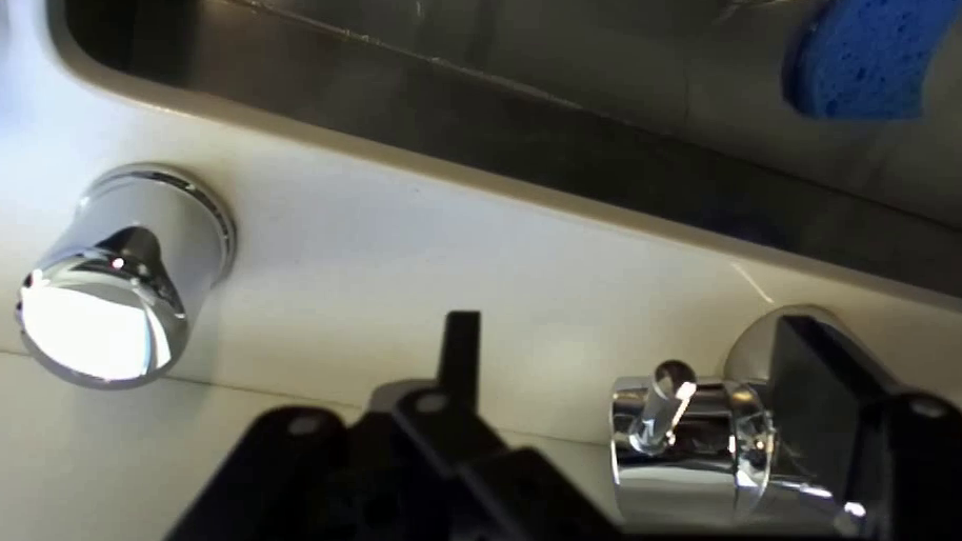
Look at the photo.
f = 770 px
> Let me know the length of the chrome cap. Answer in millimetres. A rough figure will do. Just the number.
69
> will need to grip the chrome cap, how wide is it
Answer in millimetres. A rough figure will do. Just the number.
39
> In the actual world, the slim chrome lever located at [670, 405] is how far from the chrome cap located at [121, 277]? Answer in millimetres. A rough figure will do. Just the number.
154
